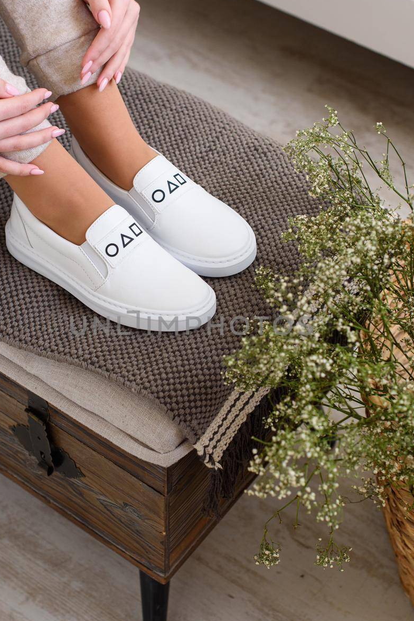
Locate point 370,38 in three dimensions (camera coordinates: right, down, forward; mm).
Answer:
(287, -477, 1398)

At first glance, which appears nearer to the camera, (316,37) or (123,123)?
(123,123)

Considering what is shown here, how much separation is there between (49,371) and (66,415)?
1.8 inches

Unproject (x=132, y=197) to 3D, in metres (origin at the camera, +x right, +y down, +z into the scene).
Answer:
(-0.08, -0.12, 0.82)

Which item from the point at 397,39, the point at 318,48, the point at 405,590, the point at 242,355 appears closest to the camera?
the point at 242,355

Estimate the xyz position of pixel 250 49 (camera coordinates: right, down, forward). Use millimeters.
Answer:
(88, -531, 1620)

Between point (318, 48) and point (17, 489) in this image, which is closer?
point (17, 489)

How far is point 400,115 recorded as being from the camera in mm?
1515

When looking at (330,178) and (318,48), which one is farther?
(318,48)

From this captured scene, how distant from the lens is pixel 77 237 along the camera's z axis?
77 centimetres

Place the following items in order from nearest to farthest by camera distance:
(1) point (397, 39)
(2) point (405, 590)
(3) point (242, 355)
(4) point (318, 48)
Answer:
(3) point (242, 355)
(2) point (405, 590)
(1) point (397, 39)
(4) point (318, 48)

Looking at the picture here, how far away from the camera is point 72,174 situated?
77cm

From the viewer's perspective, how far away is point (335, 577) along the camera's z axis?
3.23 feet

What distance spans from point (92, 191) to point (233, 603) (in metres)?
0.53

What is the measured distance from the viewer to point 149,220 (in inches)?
32.2

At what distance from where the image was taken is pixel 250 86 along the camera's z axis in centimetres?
155

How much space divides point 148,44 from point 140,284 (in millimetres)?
998

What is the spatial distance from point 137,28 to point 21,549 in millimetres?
1134

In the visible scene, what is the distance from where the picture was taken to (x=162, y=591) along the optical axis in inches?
33.9

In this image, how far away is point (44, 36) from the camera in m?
0.78

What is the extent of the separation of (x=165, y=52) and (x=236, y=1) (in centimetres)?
25

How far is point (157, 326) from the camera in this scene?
0.76 metres

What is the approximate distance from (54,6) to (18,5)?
0.04 meters
